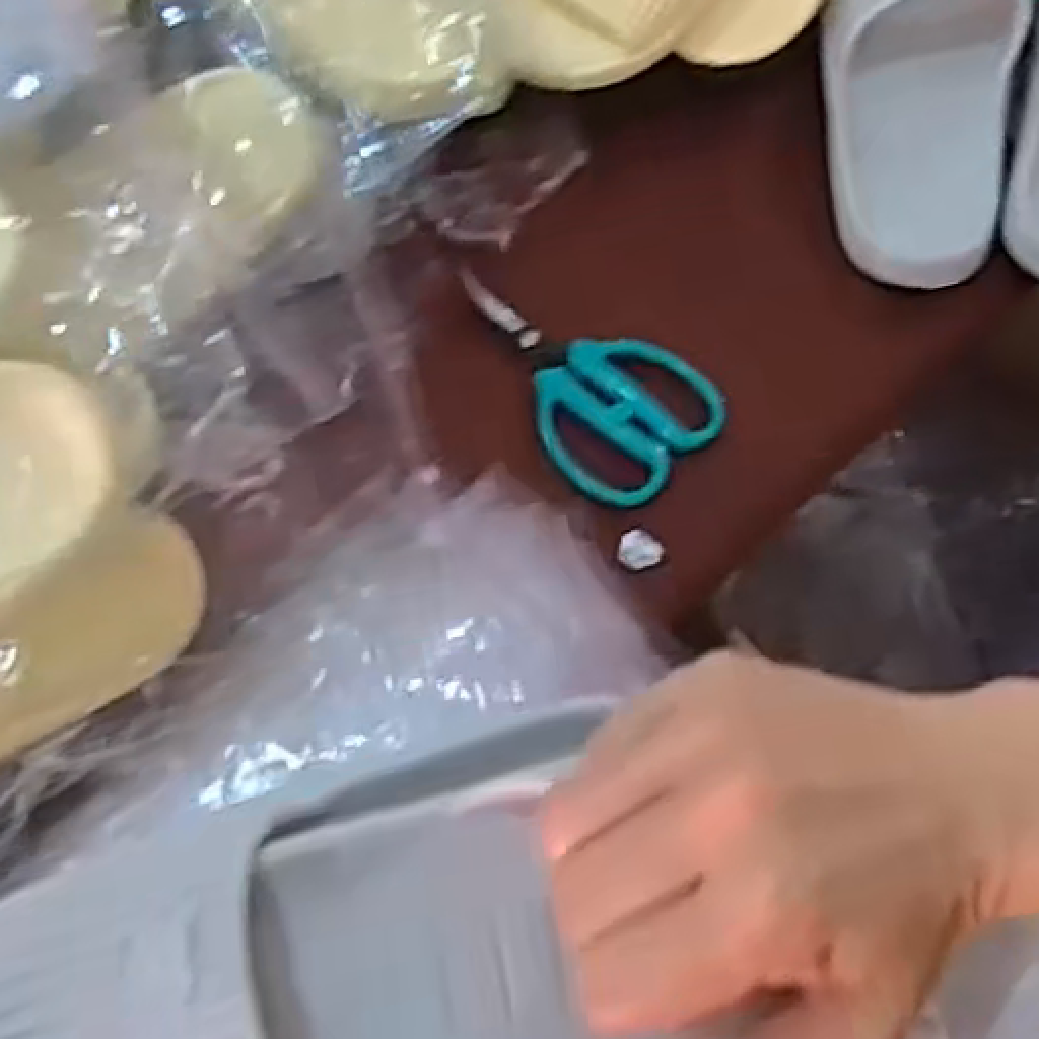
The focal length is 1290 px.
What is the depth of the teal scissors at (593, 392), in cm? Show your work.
Opposite edges: (468, 299), (724, 395)
Real span across the view ≈ 13.4 cm
Span in the image = sqrt((724 - 468)^2 + (395 - 299)^2) = 273 px
Distance from the camera = focal length * real span / span in the image = 1290 * 13.4 / 273 = 63.3 cm
